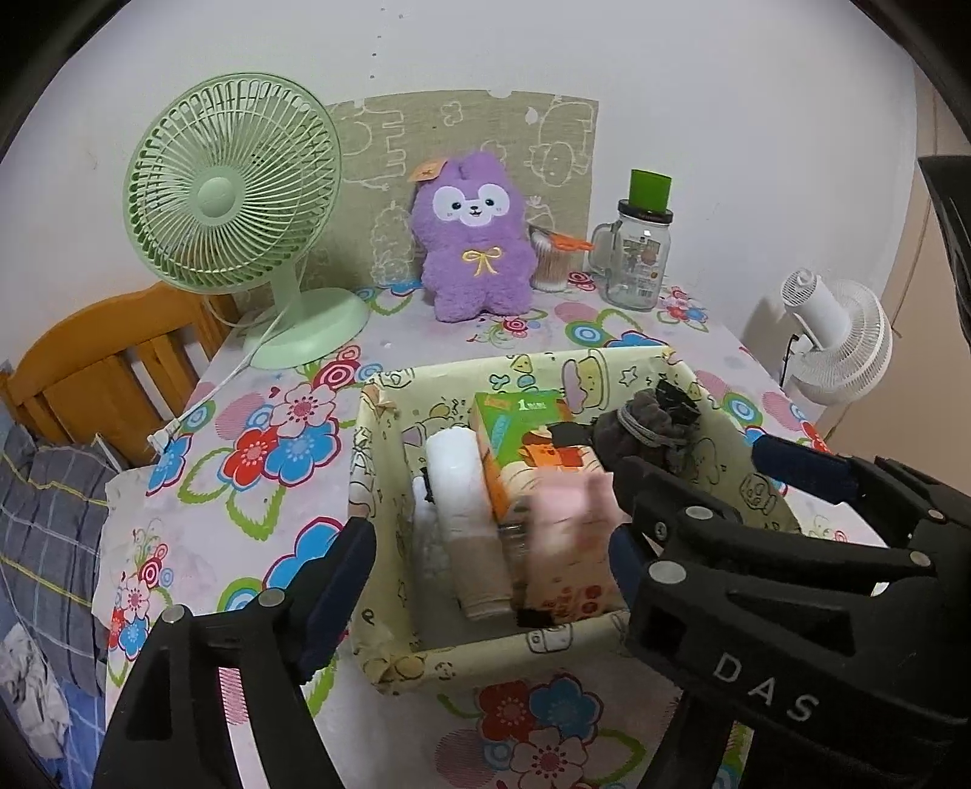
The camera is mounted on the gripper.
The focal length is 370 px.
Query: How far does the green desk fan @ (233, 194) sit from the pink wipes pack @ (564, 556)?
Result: Somewhere around 34.3 cm.
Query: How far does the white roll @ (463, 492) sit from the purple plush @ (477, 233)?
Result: Somewhere around 32.0 cm.
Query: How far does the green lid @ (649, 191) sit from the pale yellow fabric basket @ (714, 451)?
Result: Somewhere around 34.5 cm.
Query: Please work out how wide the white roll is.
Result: I'd say 2.5 cm.
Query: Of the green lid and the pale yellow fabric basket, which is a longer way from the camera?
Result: The green lid is the more distant one.
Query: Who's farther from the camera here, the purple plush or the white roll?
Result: The purple plush, it's more distant.
